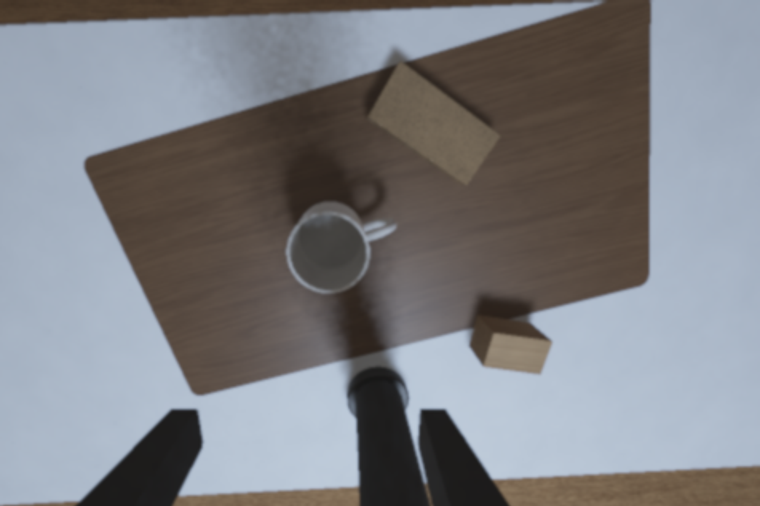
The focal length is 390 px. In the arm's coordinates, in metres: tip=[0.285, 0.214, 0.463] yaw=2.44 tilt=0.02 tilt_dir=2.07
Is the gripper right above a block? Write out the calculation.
Block: at (510, 345)
Going straight down, the gripper lands at: (333, 222)
Error right in the image: about 0.220 m
Error up in the image: about -0.144 m
Image right, in the arm's axes = (cos(yaw), sin(yaw)) = (cos(2.44), sin(2.44)) = (-0.764, 0.645)
Image up, in the arm's axes = (-sin(yaw), cos(yaw)) = (-0.645, -0.764)
Move = error right * image right + error up * image up = 0.220 * (-0.764, 0.645) + (-0.144) * (-0.645, -0.764) = (-0.075, 0.252) m
Target = tip + move = (0.285, 0.214) + (-0.075, 0.252) = (0.210, 0.466) m
Distance to move = sqrt((-0.075)^2 + 0.252^2) = 0.263 m
Lined up (within 0.02 m)? 0.263 >= 0.02, so no
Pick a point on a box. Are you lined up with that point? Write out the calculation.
Box: at (431, 125)
Going straight down, the gripper lands at: (333, 222)
Error right in the image: about 0.110 m
Error up in the image: about 0.109 m
Image right, in the arm's axes = (cos(yaw), sin(yaw)) = (cos(2.44), sin(2.44)) = (-0.764, 0.645)
Image up, in the arm's axes = (-sin(yaw), cos(yaw)) = (-0.645, -0.764)
Move = error right * image right + error up * image up = 0.110 * (-0.764, 0.645) + 0.109 * (-0.645, -0.764) = (-0.154, -0.012) m
Target = tip + move = (0.285, 0.214) + (-0.154, -0.012) = (0.131, 0.202) m
Distance to move = sqrt((-0.154)^2 + (-0.012)^2) = 0.154 m
Lined up (within 0.02 m)? 0.154 >= 0.02, so no
